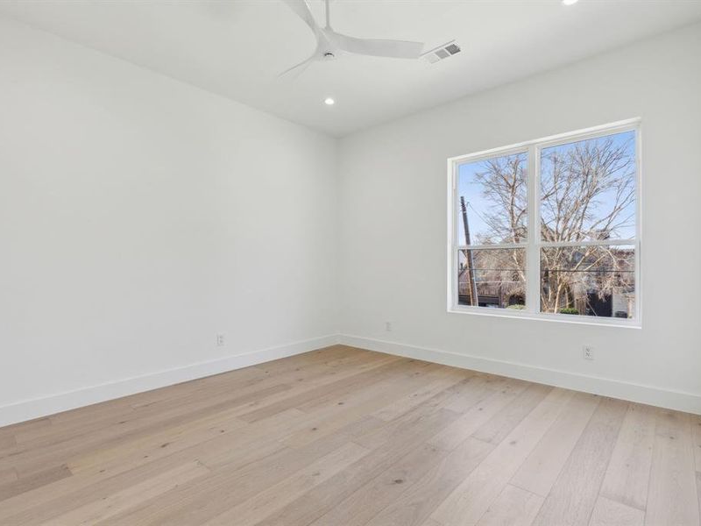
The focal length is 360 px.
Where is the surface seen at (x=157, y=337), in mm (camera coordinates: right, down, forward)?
(-1825, 702, 3506)

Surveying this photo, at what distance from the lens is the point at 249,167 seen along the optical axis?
14.0ft

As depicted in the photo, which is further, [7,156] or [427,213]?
[427,213]

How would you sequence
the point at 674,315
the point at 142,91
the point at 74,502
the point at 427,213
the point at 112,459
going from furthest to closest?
the point at 427,213 → the point at 142,91 → the point at 674,315 → the point at 112,459 → the point at 74,502

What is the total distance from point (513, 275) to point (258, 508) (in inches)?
122

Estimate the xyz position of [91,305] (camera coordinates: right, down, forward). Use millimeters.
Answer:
(-2170, 357, 3128)

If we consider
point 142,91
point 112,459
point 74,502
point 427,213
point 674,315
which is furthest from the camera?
point 427,213

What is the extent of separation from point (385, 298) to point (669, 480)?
3.17m

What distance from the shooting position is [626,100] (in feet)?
9.61

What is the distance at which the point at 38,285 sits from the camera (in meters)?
2.88

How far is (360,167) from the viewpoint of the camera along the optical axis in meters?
5.00

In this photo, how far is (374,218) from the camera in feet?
15.8

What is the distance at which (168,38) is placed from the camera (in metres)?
2.97

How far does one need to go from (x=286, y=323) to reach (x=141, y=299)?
1.69 metres

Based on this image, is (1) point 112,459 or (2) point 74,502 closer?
(2) point 74,502

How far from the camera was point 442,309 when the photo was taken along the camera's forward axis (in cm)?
413

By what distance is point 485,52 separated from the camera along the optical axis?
3.06 metres

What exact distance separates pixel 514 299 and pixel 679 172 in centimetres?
169

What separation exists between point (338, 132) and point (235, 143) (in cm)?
157

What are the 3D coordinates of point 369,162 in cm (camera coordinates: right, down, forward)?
(27, -136, 490)

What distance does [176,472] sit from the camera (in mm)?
2069

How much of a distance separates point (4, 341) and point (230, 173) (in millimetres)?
2380
